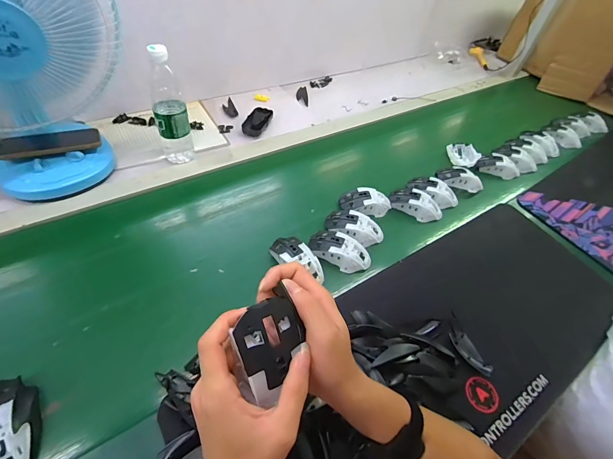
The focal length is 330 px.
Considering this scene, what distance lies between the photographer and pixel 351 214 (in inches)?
25.75

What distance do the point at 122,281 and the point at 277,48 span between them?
850 millimetres

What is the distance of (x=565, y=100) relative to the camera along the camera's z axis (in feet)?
4.305

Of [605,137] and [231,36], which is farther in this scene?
[605,137]

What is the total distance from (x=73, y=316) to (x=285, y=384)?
98.1 cm

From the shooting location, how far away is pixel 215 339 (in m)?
0.244

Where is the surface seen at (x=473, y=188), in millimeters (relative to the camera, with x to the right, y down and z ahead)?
(398, -96, 785)

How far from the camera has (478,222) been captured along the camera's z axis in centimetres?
70.8

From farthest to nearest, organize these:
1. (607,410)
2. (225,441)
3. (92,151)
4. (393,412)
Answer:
(92,151) > (607,410) > (393,412) > (225,441)

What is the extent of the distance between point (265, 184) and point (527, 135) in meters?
0.798

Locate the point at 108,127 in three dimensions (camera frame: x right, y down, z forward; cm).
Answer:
(-46.9, -24.2, 78.1)

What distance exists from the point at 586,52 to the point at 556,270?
3.351 feet

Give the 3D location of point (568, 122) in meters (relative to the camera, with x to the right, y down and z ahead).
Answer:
(0.851, -0.347, 1.071)

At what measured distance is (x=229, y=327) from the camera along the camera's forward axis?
0.253m

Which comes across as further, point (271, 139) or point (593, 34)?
point (593, 34)

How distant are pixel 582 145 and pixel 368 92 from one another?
678 millimetres

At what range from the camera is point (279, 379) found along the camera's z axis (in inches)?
9.99

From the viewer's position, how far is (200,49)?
83.2 centimetres

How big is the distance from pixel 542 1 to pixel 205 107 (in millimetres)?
1234

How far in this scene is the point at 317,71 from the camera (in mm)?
1106

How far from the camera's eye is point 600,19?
1.058 metres

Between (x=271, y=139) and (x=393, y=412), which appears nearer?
(x=393, y=412)

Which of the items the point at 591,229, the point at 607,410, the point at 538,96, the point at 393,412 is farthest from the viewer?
the point at 538,96
